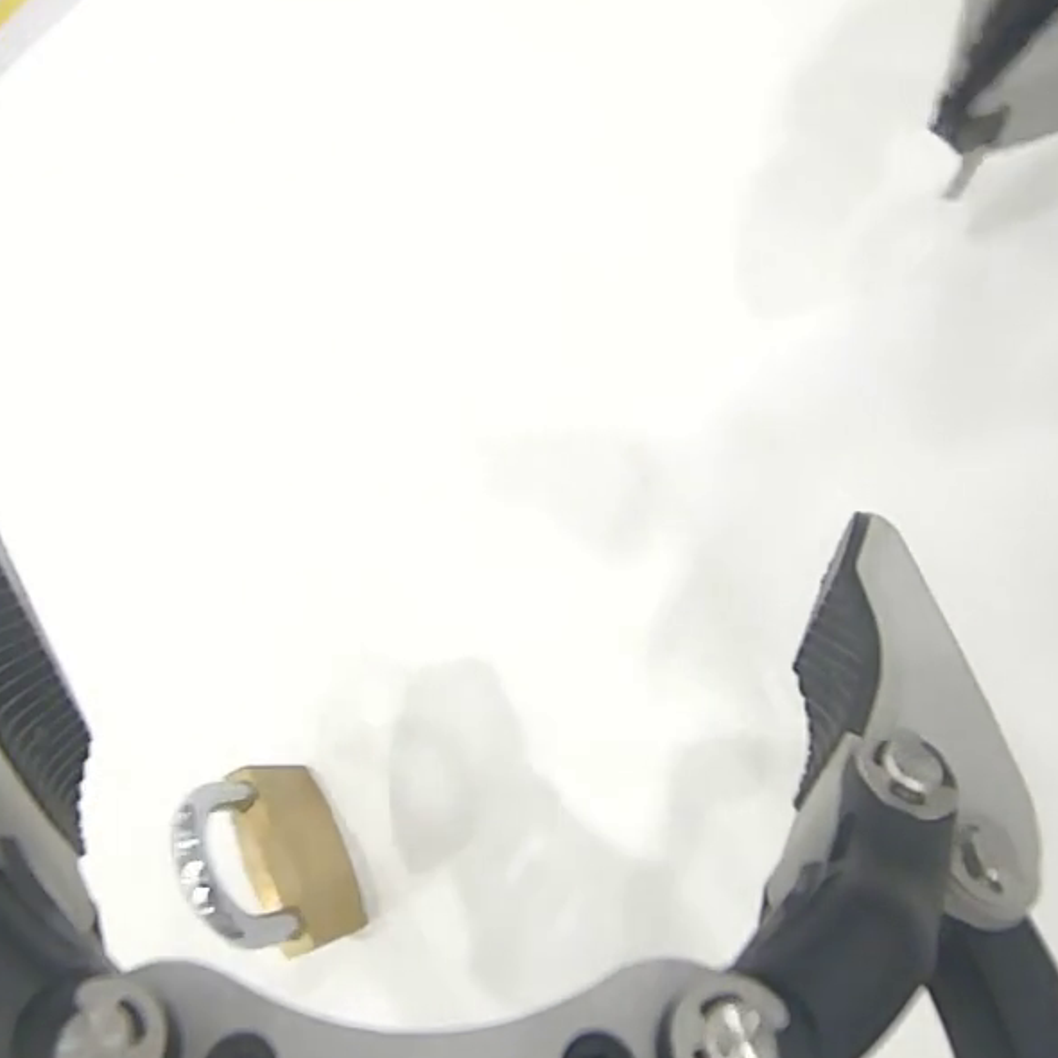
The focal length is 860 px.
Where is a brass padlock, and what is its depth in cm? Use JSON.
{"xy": [287, 834], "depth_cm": 20.8}
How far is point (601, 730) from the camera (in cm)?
21.7
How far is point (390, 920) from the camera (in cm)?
21.9
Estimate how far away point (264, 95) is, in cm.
32.7
